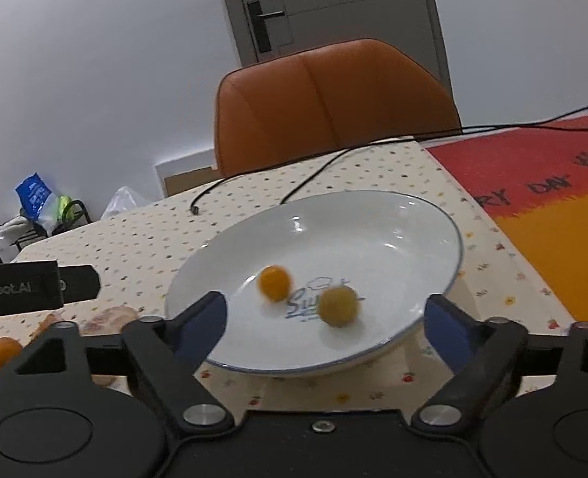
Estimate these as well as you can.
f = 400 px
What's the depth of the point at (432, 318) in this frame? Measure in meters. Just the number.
0.117
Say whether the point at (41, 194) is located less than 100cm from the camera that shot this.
No
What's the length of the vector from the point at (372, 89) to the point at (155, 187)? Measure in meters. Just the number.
1.361
